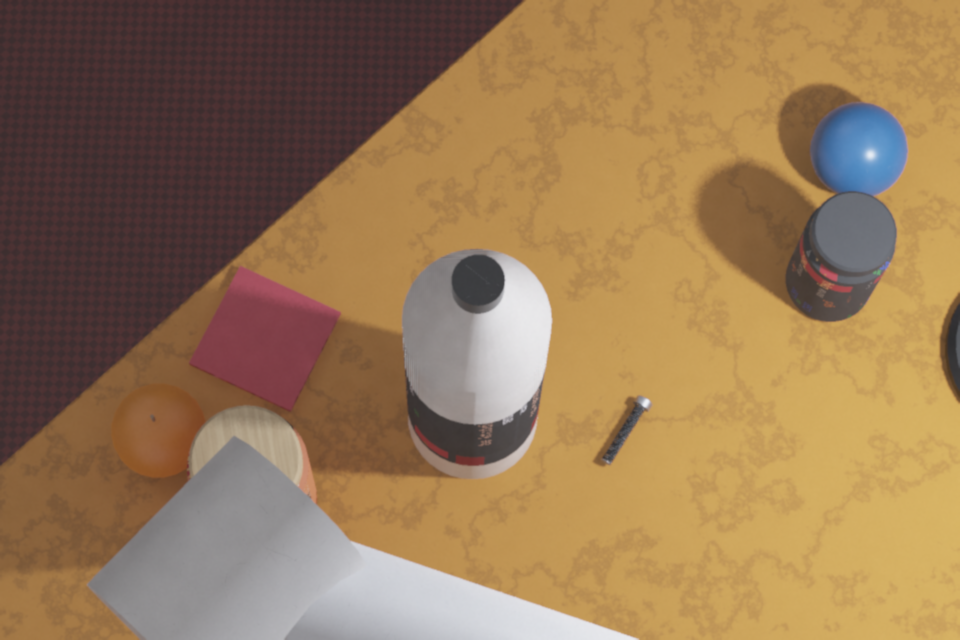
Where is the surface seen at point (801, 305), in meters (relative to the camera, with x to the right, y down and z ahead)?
(0.221, -0.010, 1.612)

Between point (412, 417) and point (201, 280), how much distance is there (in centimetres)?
110.5

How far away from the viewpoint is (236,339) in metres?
1.611

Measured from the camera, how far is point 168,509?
1078 mm

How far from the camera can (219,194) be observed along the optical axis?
8.620 ft

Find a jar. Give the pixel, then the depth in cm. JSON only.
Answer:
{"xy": [841, 256], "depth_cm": 151.9}

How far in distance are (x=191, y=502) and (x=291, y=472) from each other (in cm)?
39.3

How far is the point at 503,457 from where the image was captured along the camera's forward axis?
1550 mm

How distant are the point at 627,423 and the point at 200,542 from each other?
587 mm

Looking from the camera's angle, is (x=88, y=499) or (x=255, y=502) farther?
(x=88, y=499)

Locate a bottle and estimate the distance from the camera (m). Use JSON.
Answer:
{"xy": [474, 361], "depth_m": 1.350}

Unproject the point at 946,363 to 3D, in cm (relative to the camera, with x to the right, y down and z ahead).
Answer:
(32.0, 3.0, 161.3)

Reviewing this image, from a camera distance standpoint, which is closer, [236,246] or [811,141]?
[811,141]

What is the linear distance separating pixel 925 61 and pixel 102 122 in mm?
1222

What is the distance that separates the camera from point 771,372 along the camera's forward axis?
1.615 meters

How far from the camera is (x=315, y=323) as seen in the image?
1.615m

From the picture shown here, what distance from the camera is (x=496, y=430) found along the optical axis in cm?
146.7

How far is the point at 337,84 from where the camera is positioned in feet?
8.748

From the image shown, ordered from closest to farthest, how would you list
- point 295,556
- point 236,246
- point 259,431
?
1. point 295,556
2. point 259,431
3. point 236,246
